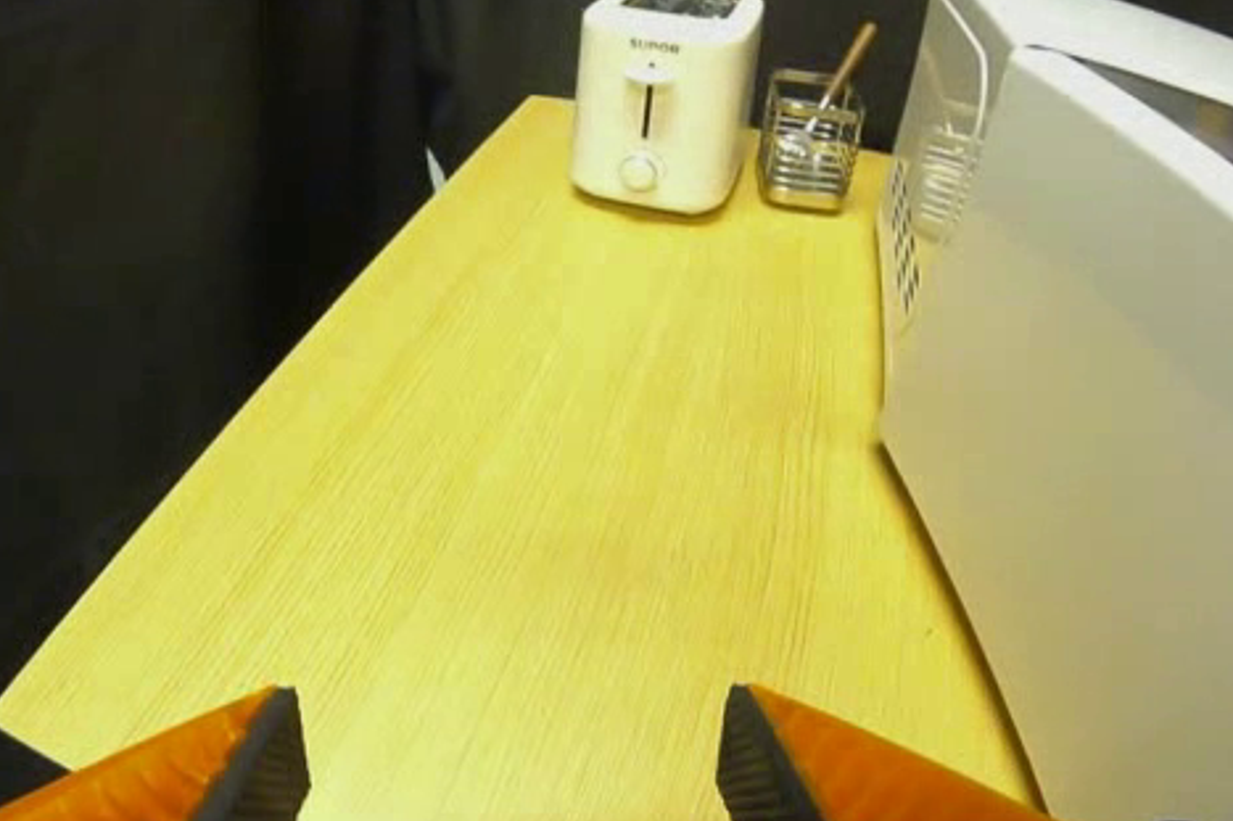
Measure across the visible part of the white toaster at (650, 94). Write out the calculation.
Actual size ≈ 12.2 cm
Edge pixels: (577, 86), (748, 105)
Size in pixels = √((748 − 577)² + (105 − 86)²) = 172 px
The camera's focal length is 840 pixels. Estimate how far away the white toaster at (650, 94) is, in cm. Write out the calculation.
Depth = focal length × actual size ÷ size in pixels = 840 × 12.2 ÷ 172 = 59.6 cm
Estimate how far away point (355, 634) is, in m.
0.316
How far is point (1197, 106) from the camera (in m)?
0.257
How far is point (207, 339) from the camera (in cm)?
56.4
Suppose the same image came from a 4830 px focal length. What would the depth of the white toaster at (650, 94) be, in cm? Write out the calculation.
Depth = focal length × actual size ÷ size in pixels = 4830 × 12.2 ÷ 172 = 342.6 cm
